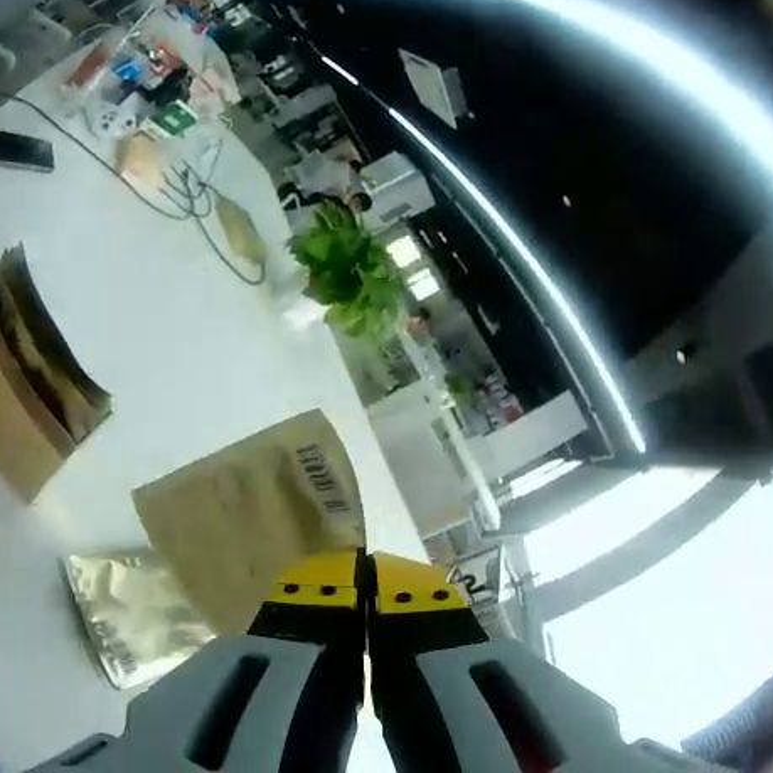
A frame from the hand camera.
the green plant at (354, 280) real width: 20.1 cm
lens-to-green plant at (354, 280) distance: 79.4 cm
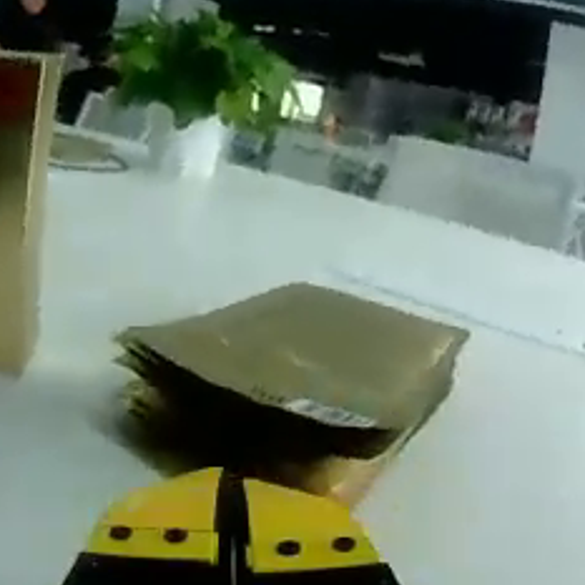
lens-to-plant at (197, 66) distance: 90.4 cm
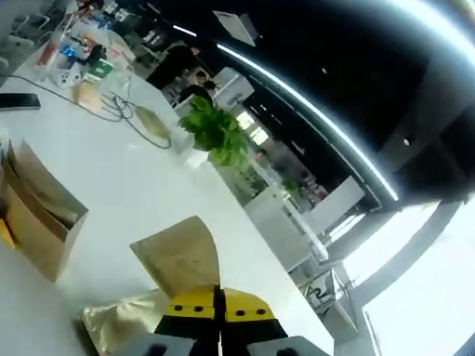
lens-to-plant at (219, 136) distance: 79.9 cm
